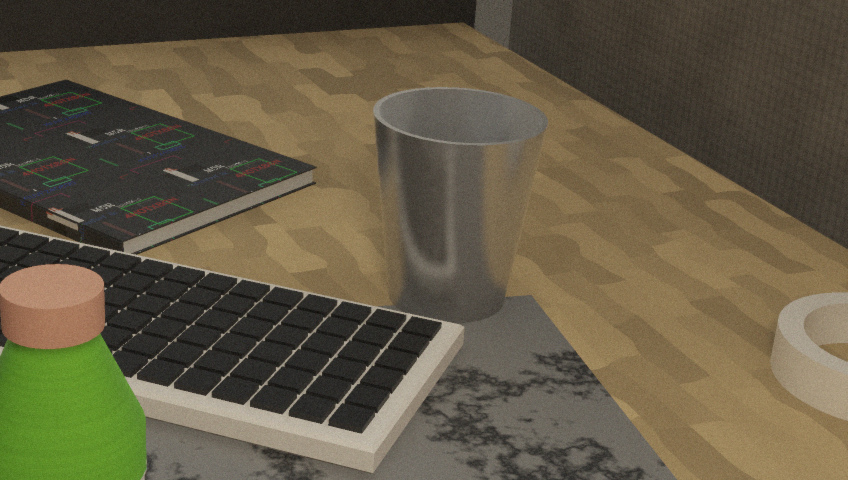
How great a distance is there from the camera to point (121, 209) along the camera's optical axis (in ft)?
2.730

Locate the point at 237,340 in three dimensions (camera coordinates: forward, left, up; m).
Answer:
(0.684, 0.090, -0.049)

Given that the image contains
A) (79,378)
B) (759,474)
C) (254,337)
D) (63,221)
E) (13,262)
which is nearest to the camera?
(79,378)

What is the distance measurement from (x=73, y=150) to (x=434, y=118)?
0.269 m

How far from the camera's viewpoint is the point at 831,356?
27.32 inches

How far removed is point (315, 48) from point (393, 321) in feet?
1.753

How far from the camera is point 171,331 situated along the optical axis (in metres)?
0.688

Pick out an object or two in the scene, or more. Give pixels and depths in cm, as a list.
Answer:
- cup [454,196]: 71.2 cm

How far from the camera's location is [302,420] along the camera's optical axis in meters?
0.626

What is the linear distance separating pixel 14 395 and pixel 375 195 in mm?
509

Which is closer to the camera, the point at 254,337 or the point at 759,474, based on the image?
the point at 759,474

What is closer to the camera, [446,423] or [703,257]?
[446,423]

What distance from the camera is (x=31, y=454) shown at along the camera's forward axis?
412mm

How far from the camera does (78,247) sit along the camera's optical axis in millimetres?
772

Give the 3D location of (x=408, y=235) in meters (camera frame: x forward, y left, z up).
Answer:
(0.733, 0.008, 0.002)

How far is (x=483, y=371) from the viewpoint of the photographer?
0.706m

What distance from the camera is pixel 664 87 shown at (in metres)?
1.140

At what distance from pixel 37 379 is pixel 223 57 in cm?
77.3
